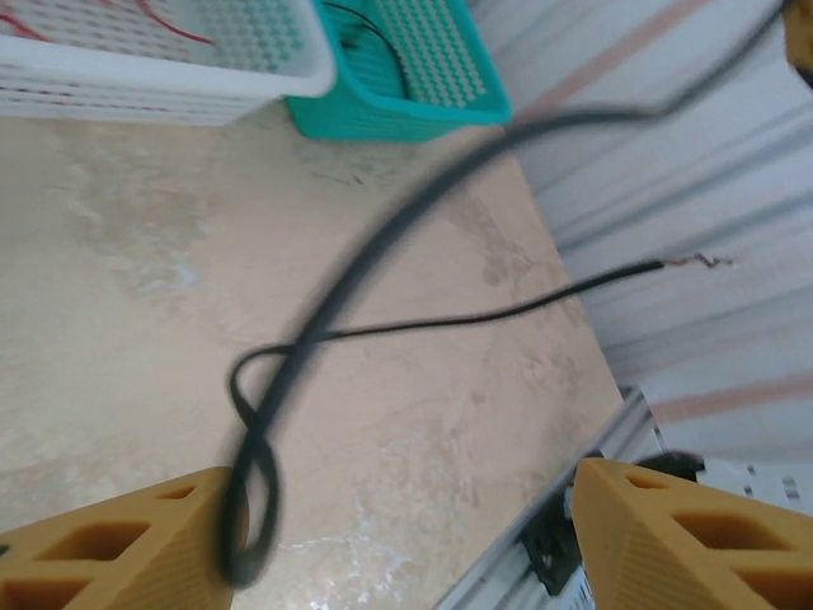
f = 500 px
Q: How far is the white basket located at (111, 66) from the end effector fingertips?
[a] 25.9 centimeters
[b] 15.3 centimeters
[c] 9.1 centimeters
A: [a]
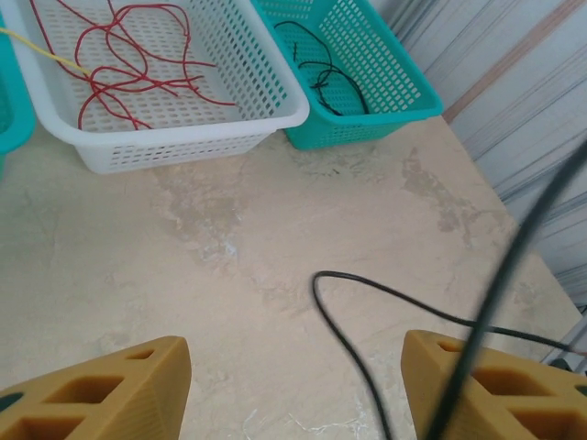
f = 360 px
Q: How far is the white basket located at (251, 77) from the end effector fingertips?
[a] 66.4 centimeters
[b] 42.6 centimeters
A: [b]
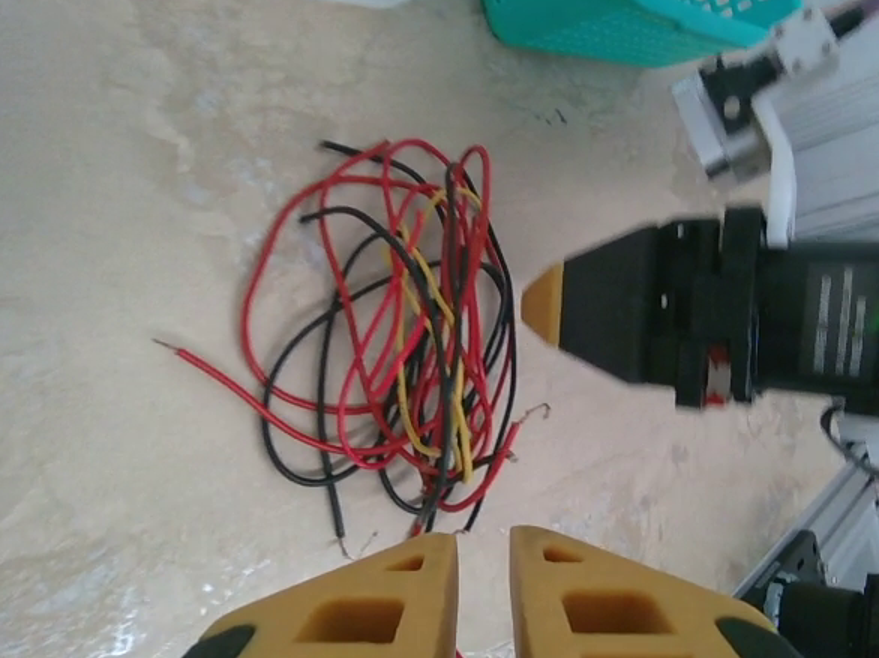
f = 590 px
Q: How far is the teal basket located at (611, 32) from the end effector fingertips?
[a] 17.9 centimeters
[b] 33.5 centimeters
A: [b]
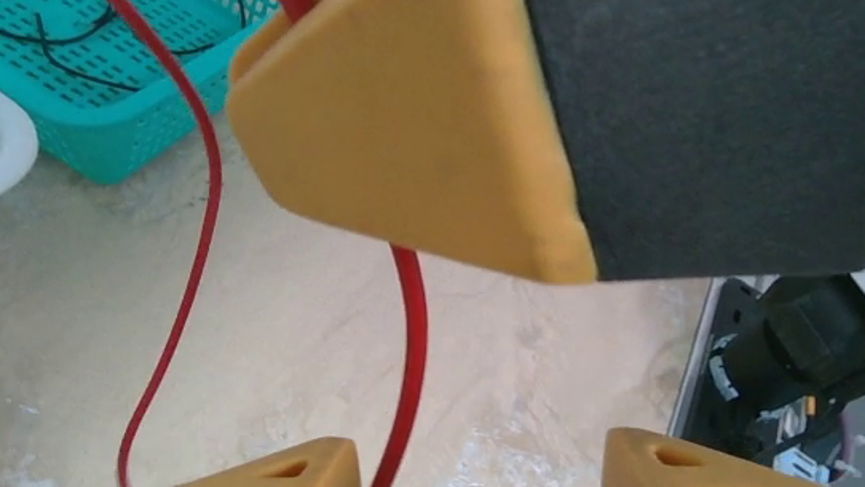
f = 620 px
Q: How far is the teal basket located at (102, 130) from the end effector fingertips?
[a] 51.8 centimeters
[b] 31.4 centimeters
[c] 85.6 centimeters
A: [b]
